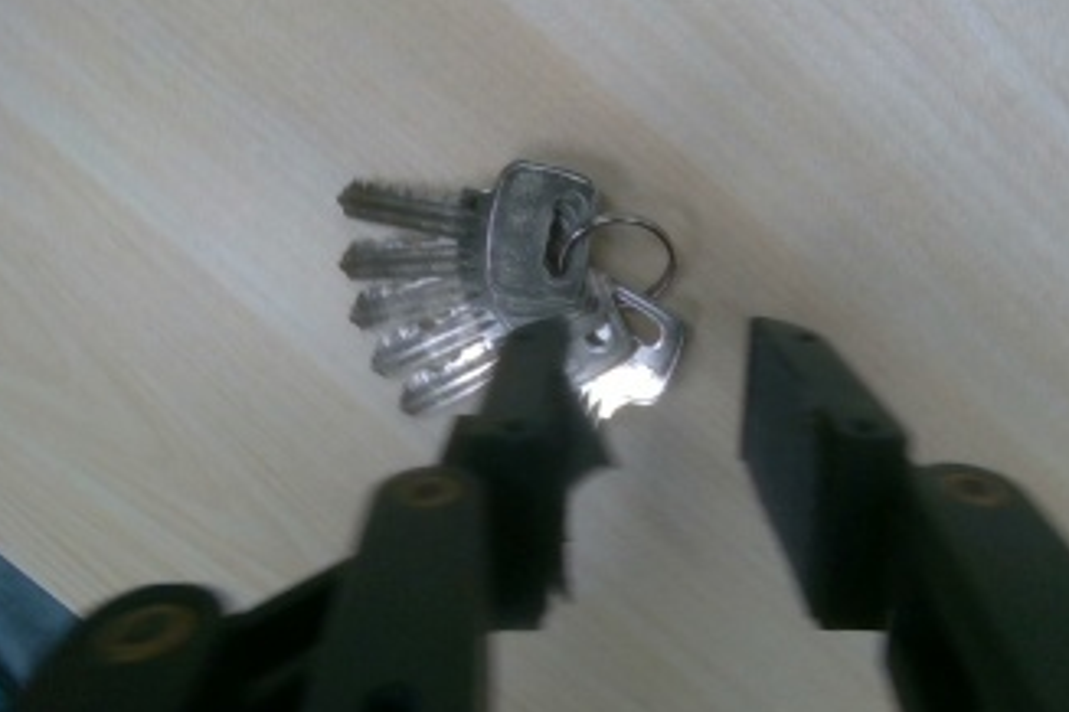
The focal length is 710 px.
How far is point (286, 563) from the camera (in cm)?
17.0
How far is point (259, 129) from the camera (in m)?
0.140
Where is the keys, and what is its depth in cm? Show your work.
Position in the image: (495, 282)
Edges: (350, 316), (671, 276)
Span in the image = √((671 - 350)² + (316 - 276)²) = 323 px
Real span ≈ 6.7 cm
Depth = focal length × real span / span in the image = 710 × 6.7 / 323 = 14.7 cm
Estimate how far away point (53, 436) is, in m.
0.171
